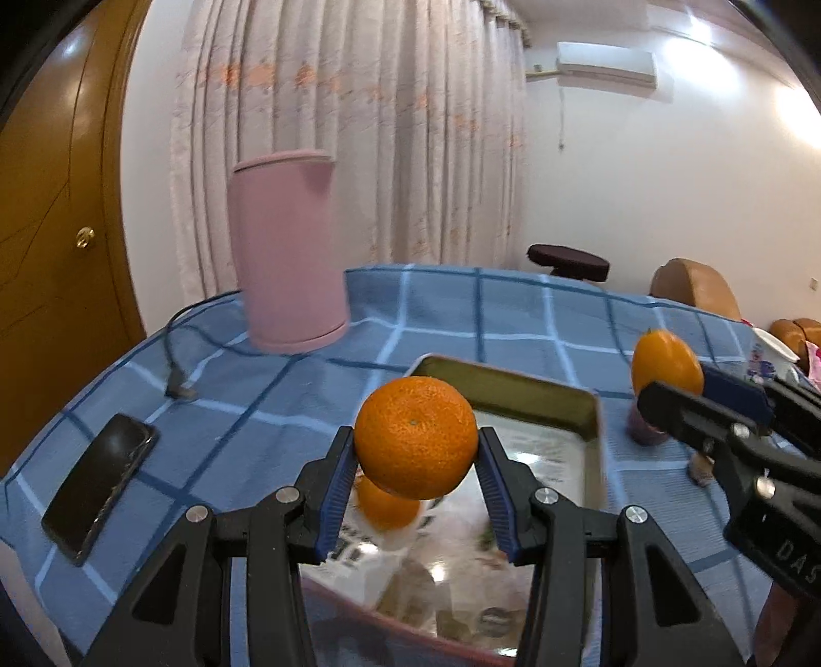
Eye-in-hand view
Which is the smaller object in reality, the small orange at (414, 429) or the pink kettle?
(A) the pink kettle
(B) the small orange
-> (B)
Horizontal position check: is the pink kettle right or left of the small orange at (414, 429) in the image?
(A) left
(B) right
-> (A)
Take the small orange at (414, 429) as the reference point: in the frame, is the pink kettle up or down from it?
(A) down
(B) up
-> (B)
